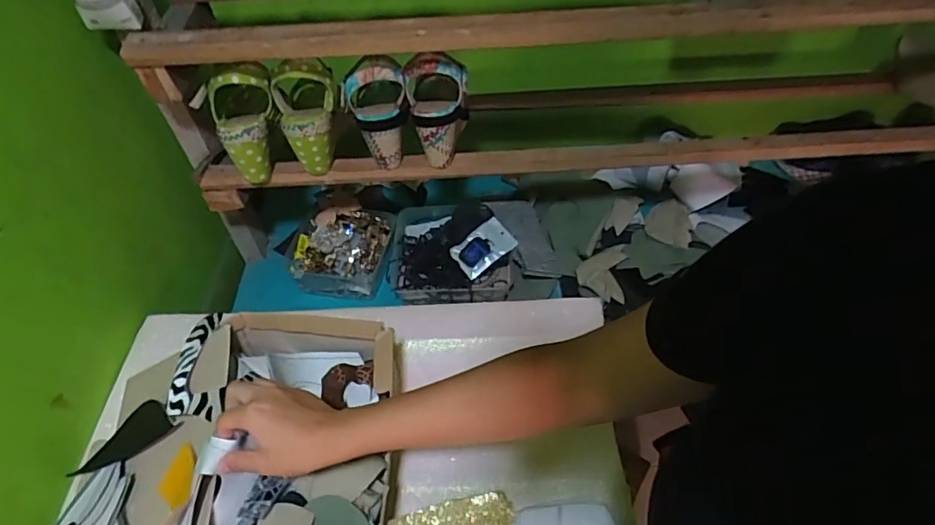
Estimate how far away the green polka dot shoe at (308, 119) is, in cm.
68.0
